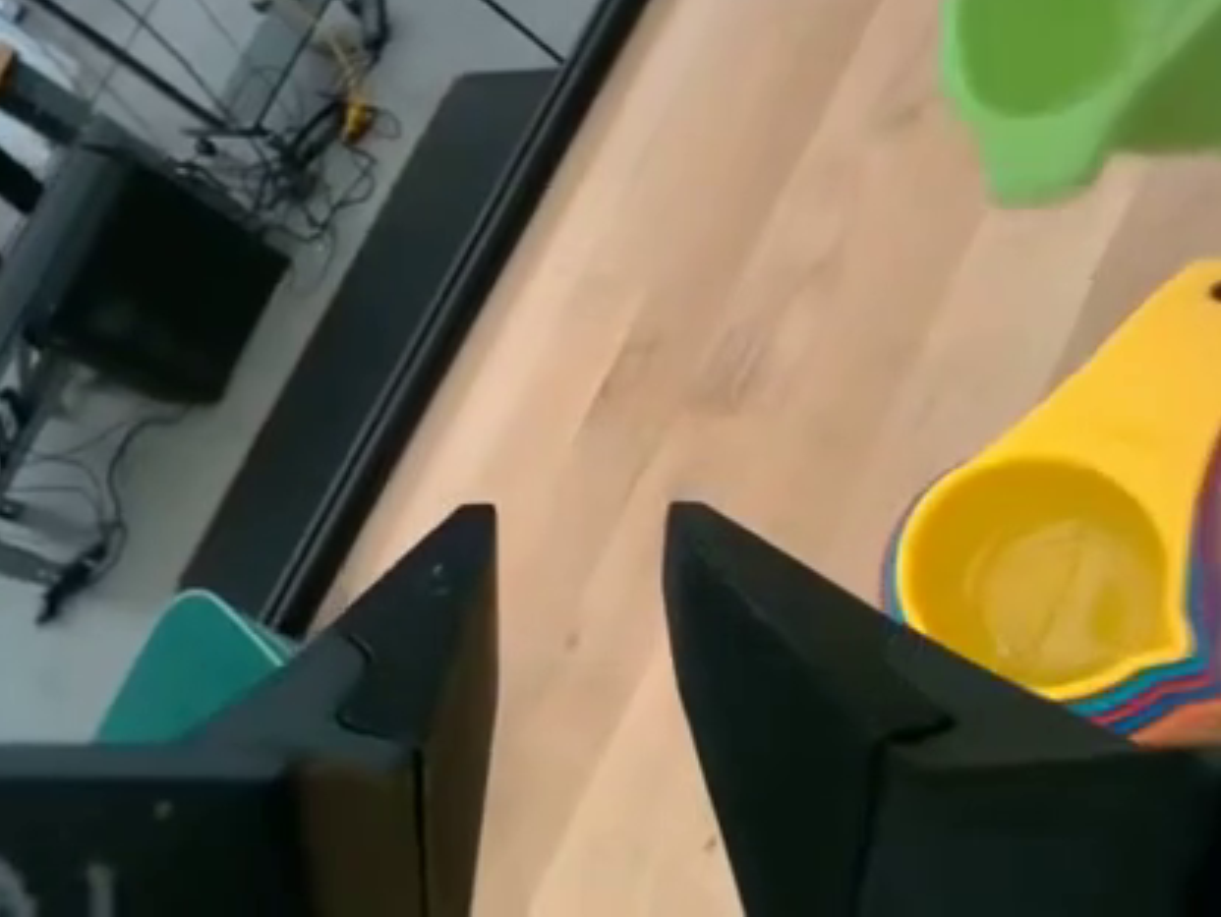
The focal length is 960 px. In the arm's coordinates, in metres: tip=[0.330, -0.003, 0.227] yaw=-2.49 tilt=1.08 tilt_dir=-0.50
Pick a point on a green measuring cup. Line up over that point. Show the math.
Green measuring cup: pixel (1116, 4)
Spot straight below the gripper: (1052, 842)
Gap right in the picture ≈ 0.075 m
Gap up in the picture ≈ 0.071 m
Picture right, in the arm's axes = (cos(yaw), sin(yaw)) = (cos(-2.49), sin(-2.49)) = (-0.795, -0.606)
Picture up, in the arm's axes = (-sin(yaw), cos(yaw)) = (0.606, -0.795)
Move = gap right × picture right + gap up × picture up = 0.075 × (-0.795, -0.606) + 0.071 × (0.606, -0.795) = (-0.017, -0.102) m
Target = tip + move = (0.330, -0.003) + (-0.017, -0.102) = (0.313, -0.105) m
Length of the move = √((-0.017)² + (-0.102)²) = 0.103 m
Already lined up (within 0.02 m)? 0.103 ≥ 0.02, so no
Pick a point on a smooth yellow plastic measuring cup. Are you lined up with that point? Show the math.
Smooth yellow plastic measuring cup: pixel (1045, 544)
Spot straight below the gripper: (1052, 842)
Gap right in the picture ≈ 0.028 m
Gap up in the picture ≈ 0.067 m
Picture right, in the arm's axes = (cos(yaw), sin(yaw)) = (cos(-2.49), sin(-2.49)) = (-0.795, -0.606)
Picture up, in the arm's axes = (-sin(yaw), cos(yaw)) = (0.606, -0.795)
Move = gap right × picture right + gap up × picture up = 0.028 × (-0.795, -0.606) + 0.067 × (0.606, -0.795) = (0.018, -0.070) m
Target = tip + move = (0.330, -0.003) + (0.018, -0.070) = (0.348, -0.073) m
Length of the move = √(0.018² + (-0.070)²) = 0.072 m
Lined up (within 0.02 m)? 0.072 ≥ 0.02, so no
